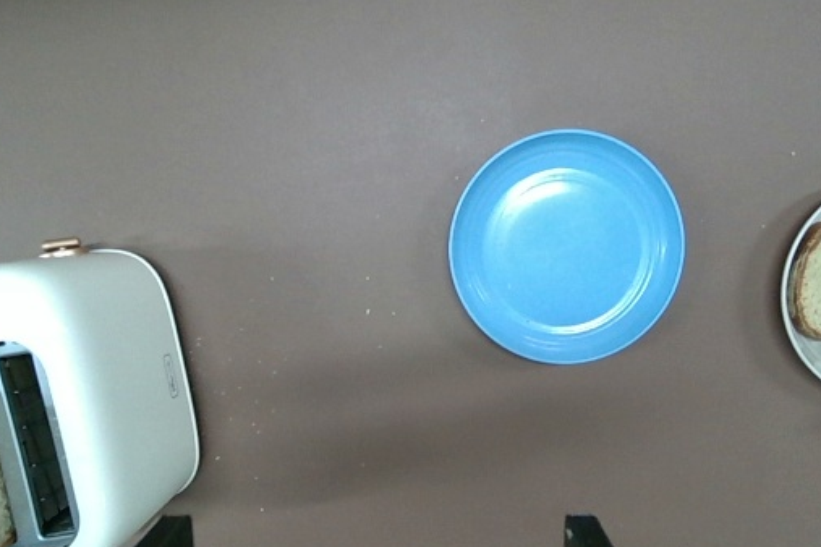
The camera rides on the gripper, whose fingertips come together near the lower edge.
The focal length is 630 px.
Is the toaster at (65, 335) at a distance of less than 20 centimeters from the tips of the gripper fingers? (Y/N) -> N
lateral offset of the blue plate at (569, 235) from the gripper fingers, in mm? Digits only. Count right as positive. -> +137
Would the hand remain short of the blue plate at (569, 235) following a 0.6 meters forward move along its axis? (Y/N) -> N
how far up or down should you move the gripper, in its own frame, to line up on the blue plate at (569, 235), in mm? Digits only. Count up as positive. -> +76
